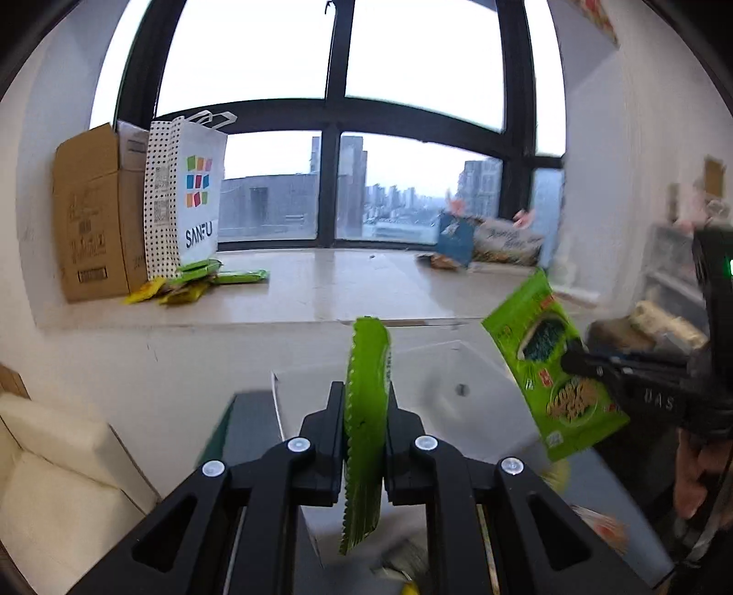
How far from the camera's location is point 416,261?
830 mm

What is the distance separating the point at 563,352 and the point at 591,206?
76.7 centimetres

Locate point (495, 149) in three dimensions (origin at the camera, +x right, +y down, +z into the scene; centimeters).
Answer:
(51.0, -64.1, 85.3)

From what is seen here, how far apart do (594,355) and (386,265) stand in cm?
64.0

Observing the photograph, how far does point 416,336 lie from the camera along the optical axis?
0.47m

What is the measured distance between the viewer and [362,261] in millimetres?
777

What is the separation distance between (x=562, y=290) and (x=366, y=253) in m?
0.62

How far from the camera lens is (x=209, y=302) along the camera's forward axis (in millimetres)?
466

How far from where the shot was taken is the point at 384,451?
0.08 meters

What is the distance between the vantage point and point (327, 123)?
2.434 ft

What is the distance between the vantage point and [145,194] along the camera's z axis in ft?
1.52

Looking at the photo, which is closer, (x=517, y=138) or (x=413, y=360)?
(x=413, y=360)

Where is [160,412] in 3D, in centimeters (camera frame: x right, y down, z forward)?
(-40.6, 19.1, 43.8)

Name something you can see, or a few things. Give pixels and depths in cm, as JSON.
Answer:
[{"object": "flat green seaweed snack packet", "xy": [367, 412], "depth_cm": 7.7}, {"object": "open white cardboard box", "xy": [440, 380], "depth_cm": 44.0}]

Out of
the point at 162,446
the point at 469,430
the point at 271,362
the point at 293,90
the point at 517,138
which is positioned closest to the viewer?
the point at 469,430

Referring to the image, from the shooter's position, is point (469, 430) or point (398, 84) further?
point (398, 84)

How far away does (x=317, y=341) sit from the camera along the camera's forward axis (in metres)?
0.44

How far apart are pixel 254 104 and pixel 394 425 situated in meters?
1.00
